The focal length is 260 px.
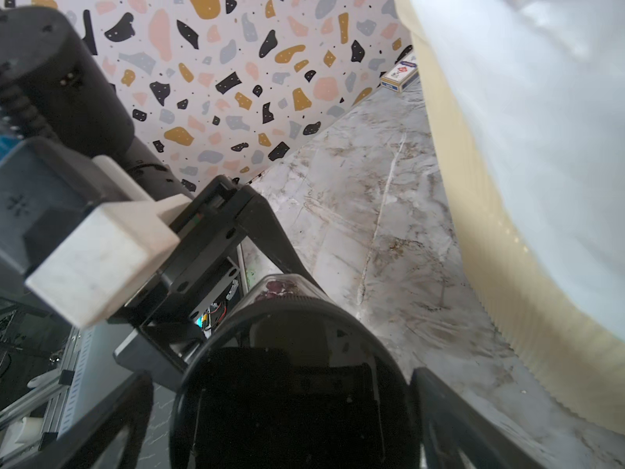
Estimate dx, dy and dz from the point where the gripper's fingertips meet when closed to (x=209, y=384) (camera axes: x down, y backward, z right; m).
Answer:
(-0.002, 0.008, -0.025)

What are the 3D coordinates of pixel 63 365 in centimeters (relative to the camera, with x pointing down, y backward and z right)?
(31.2, -60.0, -63.9)

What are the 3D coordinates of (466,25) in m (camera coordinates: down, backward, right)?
(-0.050, -0.073, 0.039)

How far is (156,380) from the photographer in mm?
133

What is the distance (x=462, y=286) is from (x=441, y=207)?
10.9 cm

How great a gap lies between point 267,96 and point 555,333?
23.43 inches

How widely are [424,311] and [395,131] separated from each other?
30.8 cm

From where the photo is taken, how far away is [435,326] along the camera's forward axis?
31.8 cm

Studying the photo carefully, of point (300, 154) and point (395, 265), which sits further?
point (300, 154)

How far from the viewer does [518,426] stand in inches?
10.01

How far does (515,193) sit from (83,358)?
32.71 inches

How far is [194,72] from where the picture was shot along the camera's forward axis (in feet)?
1.668

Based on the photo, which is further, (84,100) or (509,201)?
(84,100)

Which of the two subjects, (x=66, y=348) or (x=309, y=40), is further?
(x=66, y=348)

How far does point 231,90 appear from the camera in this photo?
55.4 centimetres

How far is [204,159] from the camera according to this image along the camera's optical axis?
2.058 feet

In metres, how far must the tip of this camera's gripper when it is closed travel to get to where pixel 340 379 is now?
0.020

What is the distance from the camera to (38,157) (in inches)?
2.32

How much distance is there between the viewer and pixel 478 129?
0.278 ft

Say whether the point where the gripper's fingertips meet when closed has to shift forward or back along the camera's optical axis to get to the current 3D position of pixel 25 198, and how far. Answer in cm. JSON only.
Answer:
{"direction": "back", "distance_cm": 3.7}

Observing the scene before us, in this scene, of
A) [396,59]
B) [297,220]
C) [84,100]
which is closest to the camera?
[84,100]

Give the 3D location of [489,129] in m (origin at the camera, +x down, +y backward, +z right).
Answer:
(-0.027, -0.078, 0.047)

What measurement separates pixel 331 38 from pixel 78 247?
2.090 feet

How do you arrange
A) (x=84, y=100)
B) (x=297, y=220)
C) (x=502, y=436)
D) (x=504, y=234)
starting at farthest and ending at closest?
(x=297, y=220) > (x=504, y=234) > (x=84, y=100) > (x=502, y=436)

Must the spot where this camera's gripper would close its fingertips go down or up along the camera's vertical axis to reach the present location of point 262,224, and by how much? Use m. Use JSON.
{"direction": "up", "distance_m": 0.055}

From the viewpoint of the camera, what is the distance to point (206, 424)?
8.6 centimetres
